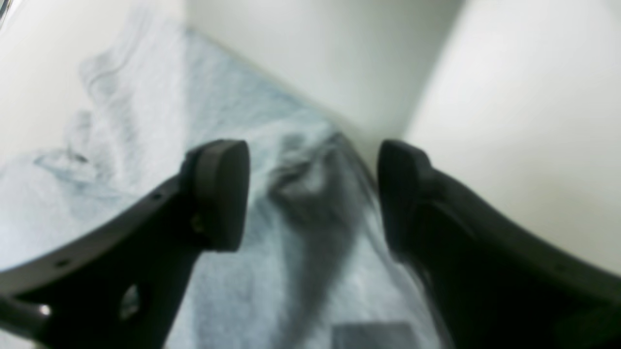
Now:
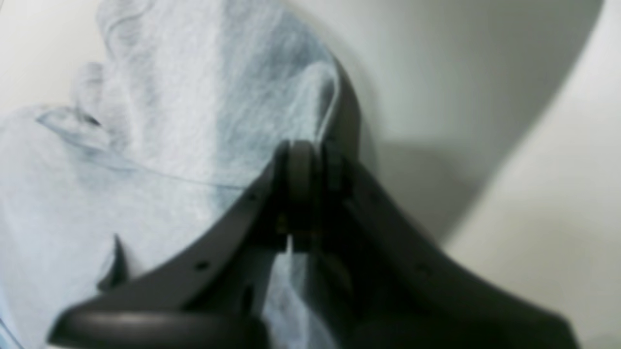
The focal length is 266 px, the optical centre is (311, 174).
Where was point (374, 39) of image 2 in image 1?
[298, 69]
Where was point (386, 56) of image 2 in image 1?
[309, 82]
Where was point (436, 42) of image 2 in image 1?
[344, 68]
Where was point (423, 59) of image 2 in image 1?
[336, 82]
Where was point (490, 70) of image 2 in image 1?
[384, 86]
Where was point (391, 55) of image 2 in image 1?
[312, 81]
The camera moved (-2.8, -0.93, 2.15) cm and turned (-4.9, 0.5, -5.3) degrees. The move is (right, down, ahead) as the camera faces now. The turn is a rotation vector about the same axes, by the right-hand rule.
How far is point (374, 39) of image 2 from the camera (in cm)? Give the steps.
Match in image 1: (298, 69)
Lens distortion: small
With the camera's turn undone = (298, 69) rotated by (4.9, -0.5, 5.3) degrees = (306, 41)
Parallax in x = 306 − 374 = -68 px
Pixels from centre = 306 − 311 = -5 px
Depth = (focal length × move right − pixels from centre × move ahead) / parallax = (266 × (-2.8) − (-5) × 2.15) / (-68) = (-744.8 − (-10.75)) / (-68) = -734.05 / (-68) = 10.8 cm
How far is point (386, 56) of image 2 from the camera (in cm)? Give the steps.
Match in image 1: (309, 82)
Lens distortion: small
With the camera's turn undone = (309, 82) rotated by (4.9, -0.5, 5.3) degrees = (316, 56)
Parallax in x = 316 − 386 = -70 px
Pixels from centre = 316 − 311 = 5 px
Depth = (focal length × move right − pixels from centre × move ahead) / parallax = (266 × (-2.8) − 5 × 2.15) / (-70) = (-744.8 − 10.75) / (-70) = -755.55 / (-70) = 10.8 cm
